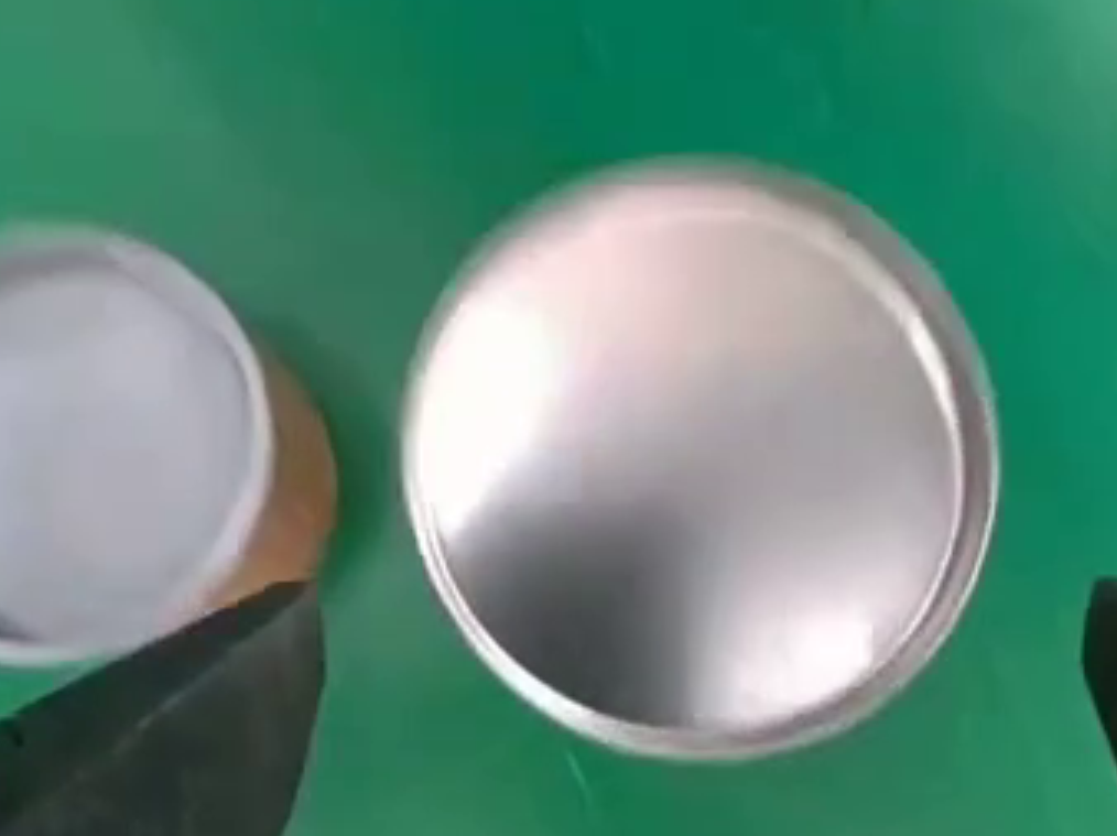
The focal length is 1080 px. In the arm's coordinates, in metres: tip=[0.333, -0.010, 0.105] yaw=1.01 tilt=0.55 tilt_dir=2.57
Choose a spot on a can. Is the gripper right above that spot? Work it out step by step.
Can: pixel (74, 457)
Going straight down, the gripper lands at: (727, 654)
Gap right in the picture ≈ -0.097 m
Gap up in the picture ≈ 0.030 m
Picture right, in the arm's axes = (cos(yaw), sin(yaw)) = (cos(1.01), sin(1.01)) = (0.532, 0.847)
Picture up, in the arm's axes = (-sin(yaw), cos(yaw)) = (-0.847, 0.532)
Move = gap right × picture right + gap up × picture up = -0.097 × (0.532, 0.847) + 0.030 × (-0.847, 0.532) = (-0.077, -0.066) m
Goal = tip + move = (0.333, -0.010) + (-0.077, -0.066) = (0.256, -0.076) m
Distance to move = √((-0.077)² + (-0.066)²) = 0.101 m
Lined up (within 0.02 m)? 0.101 ≥ 0.02, so no
